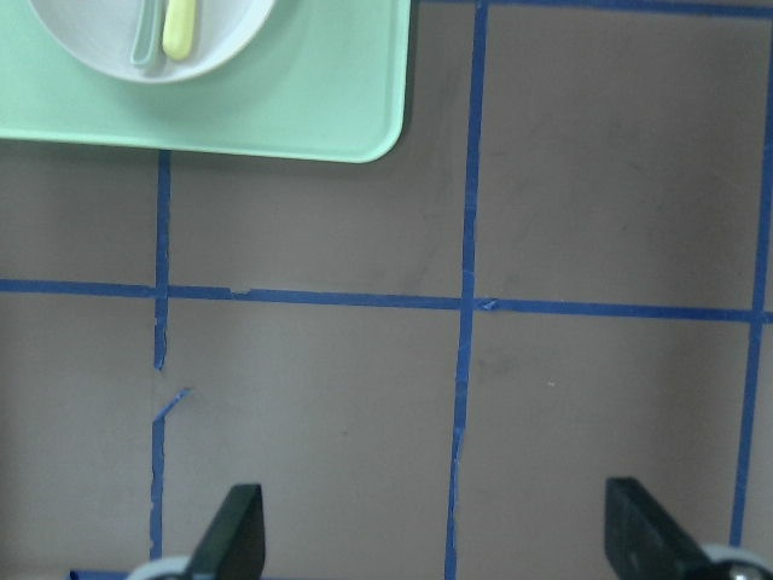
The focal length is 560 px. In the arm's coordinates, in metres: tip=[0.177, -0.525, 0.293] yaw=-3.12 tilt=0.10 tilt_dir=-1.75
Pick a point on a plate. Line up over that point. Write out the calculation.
Plate: pixel (94, 30)
Going straight down, the gripper lands at: (400, 360)
Error right in the picture ≈ -0.230 m
Error up in the picture ≈ 0.260 m
Picture right, in the arm's axes = (cos(yaw), sin(yaw)) = (cos(-3.12), sin(-3.12)) = (-1.000, -0.022)
Picture up, in the arm's axes = (-sin(yaw), cos(yaw)) = (0.022, -1.000)
Move = error right · picture right + error up · picture up = -0.230 · (-1.000, -0.022) + 0.260 · (0.022, -1.000) = (0.236, -0.255) m
Goal = tip + move = (0.177, -0.525) + (0.236, -0.255) = (0.413, -0.780) m
Length of the move = √(0.236² + (-0.255)²) = 0.347 m
Already lined up (within 0.02 m)? 0.347 ≥ 0.02, so no
